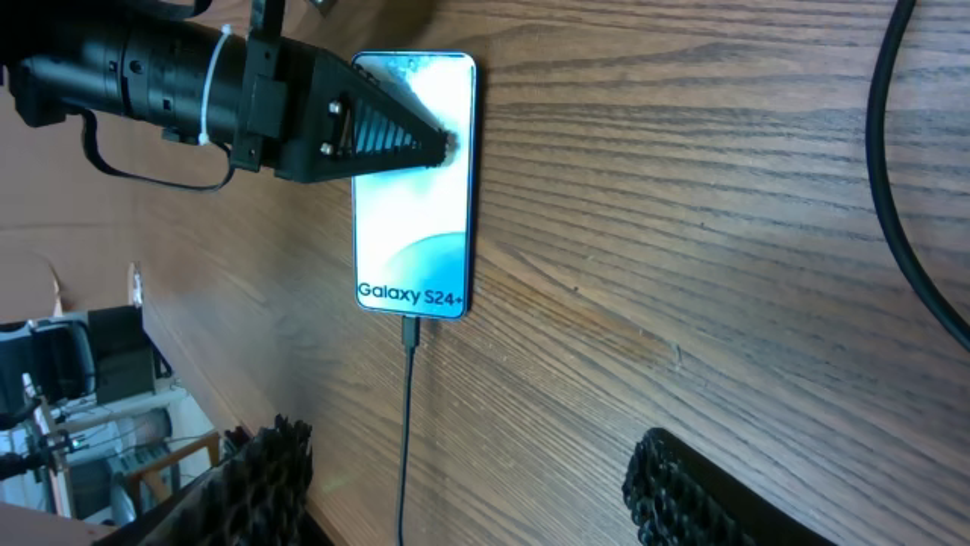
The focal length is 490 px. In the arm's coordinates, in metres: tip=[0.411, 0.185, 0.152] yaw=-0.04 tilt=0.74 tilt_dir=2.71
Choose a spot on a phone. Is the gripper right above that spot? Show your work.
Phone: at (413, 202)
Where the gripper would land: (718, 303)
Gap right in the image ≈ -0.178 m
Gap up in the image ≈ 0.040 m
Image right, in the arm's axes = (cos(yaw), sin(yaw)) = (cos(-0.04), sin(-0.04)) = (0.999, -0.040)
Image up, in the arm's axes = (-sin(yaw), cos(yaw)) = (0.040, 0.999)
Move = gap right × image right + gap up × image up = -0.178 × (0.999, -0.040) + 0.040 × (0.040, 0.999) = (-0.176, 0.047) m
New position = tip + move = (0.411, 0.185) + (-0.176, 0.047) = (0.235, 0.232) m
Length of the move = √((-0.176)² + 0.047²) = 0.182 m
Lined up (within 0.02 m)? 0.182 ≥ 0.02, so no
